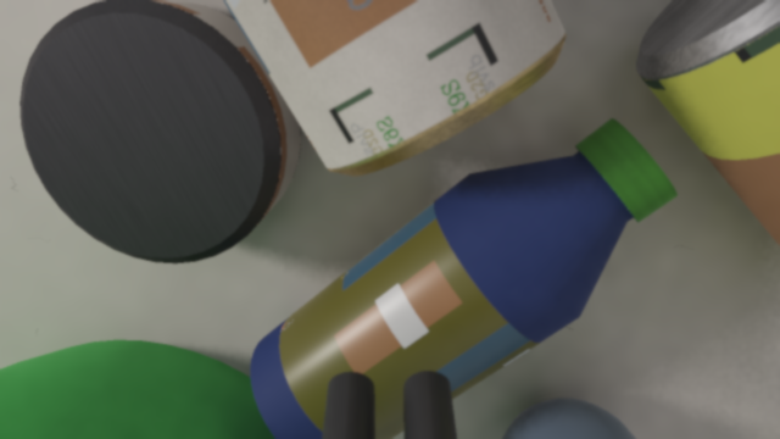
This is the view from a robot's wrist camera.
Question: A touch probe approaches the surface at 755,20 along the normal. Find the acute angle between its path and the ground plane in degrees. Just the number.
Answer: 40

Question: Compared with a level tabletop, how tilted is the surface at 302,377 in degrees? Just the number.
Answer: 36

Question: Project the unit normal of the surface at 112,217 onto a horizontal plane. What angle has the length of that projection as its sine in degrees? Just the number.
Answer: 0

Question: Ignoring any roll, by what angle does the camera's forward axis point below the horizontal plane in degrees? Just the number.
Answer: 69

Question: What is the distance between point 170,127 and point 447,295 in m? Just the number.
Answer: 0.098

